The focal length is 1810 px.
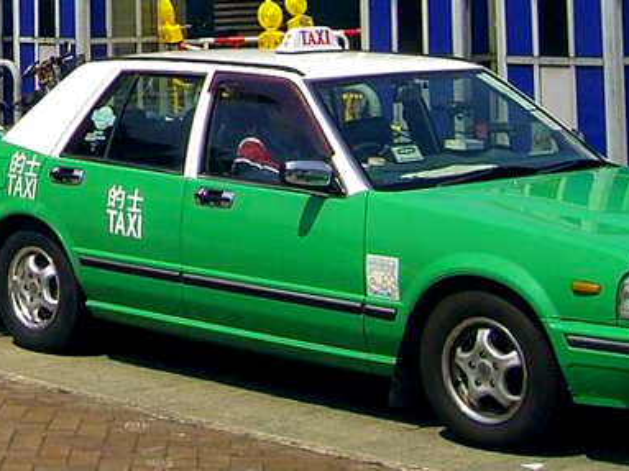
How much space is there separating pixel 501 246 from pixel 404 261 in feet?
1.61

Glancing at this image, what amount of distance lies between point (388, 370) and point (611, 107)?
5402mm

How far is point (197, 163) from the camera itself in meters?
8.38

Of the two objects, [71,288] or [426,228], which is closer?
[426,228]

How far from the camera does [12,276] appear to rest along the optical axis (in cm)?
931

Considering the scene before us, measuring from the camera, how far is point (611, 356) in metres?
6.64

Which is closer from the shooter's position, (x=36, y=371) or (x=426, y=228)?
(x=426, y=228)

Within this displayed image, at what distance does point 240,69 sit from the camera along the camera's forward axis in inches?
331

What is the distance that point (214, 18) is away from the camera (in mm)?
20298

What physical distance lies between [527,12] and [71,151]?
15.9 ft

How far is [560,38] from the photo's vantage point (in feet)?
41.9

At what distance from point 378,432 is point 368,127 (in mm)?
1347

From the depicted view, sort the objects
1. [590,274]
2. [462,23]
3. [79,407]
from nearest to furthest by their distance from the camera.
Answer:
[590,274] → [79,407] → [462,23]

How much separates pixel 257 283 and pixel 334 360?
1.64 feet

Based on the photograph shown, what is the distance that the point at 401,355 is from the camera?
746 cm

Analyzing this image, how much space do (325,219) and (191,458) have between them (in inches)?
49.1

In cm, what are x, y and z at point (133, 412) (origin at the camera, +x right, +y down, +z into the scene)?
(-78, 76, 786)

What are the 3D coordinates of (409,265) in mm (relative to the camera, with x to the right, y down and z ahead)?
(384, 119, 7307)

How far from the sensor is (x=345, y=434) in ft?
25.0

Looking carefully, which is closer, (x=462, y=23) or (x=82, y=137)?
(x=82, y=137)

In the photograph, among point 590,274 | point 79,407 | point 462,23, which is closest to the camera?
point 590,274

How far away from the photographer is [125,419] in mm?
7696

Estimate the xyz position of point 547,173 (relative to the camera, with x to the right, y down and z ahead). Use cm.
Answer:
(104, -28, 806)
